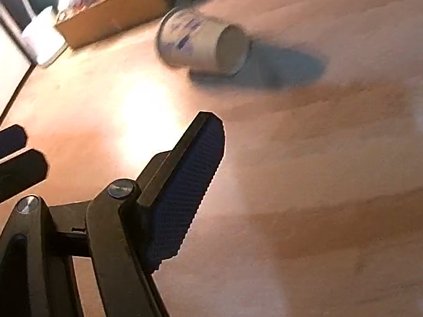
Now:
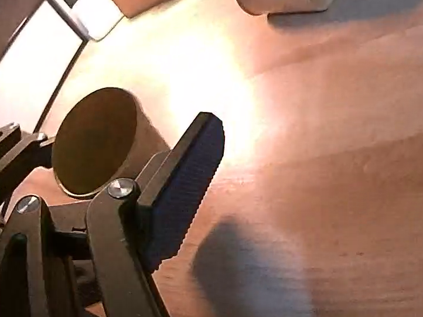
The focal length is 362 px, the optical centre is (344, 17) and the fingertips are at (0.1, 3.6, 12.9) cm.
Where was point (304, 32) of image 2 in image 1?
[215, 94]
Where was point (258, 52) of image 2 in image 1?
[179, 105]
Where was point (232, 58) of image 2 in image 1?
[159, 106]
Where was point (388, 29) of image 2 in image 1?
[283, 103]
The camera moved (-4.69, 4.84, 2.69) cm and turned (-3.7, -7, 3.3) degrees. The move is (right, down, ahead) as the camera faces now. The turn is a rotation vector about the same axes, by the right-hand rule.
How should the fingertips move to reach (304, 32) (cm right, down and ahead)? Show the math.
Same point in image 1: (215, 94)
Lens distortion: too large to triangulate
Estimated depth ≈ 33.5 cm
Right of the camera = (x − centre x) × depth ÷ focal length = (304 − 344) × 33.5 ÷ 362 = -3.7 cm
Down from the camera = (y − centre y) × depth ÷ focal length = (32 − 17) × 33.5 ÷ 362 = 1.4 cm
Offset = (right, down, depth) − fingertips = (-3.7, 1.4, 33.5) − (0.1, 3.6, 12.9) = (-3.8, -2.2, 20.6) cm
Between the fingers? no
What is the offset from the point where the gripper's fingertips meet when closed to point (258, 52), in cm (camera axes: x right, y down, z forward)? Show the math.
Same point in image 1: (179, 105)
Lens distortion: too large to triangulate
Estimated depth ≈ 34.3 cm
Right of the camera ≈ -8.3 cm
Down from the camera ≈ 3.3 cm
Offset = (right, down, depth) − fingertips = (-8.3, 3.3, 34.3) − (0.1, 3.6, 12.9) = (-8.4, -0.3, 21.4) cm
Between the fingers? no
